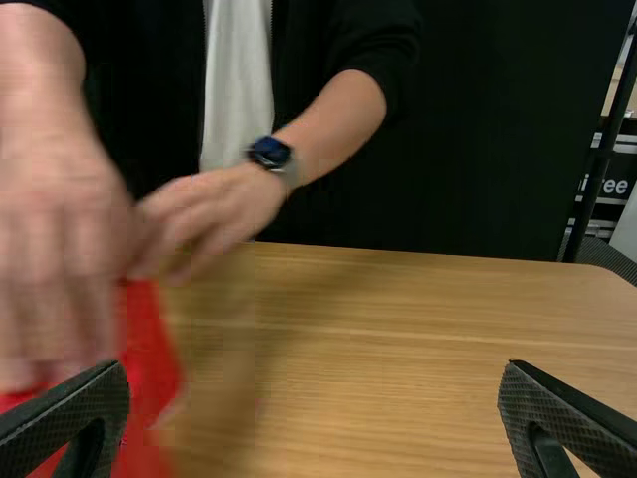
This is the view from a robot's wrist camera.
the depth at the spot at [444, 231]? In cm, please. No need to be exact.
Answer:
83 cm
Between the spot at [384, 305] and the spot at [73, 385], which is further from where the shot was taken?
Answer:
the spot at [384, 305]
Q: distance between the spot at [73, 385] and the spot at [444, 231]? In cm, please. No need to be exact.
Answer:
83 cm
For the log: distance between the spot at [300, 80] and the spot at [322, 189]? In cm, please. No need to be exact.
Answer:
22 cm
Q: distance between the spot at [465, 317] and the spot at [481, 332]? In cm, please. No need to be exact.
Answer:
3 cm
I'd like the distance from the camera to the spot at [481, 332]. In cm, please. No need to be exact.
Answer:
44 cm
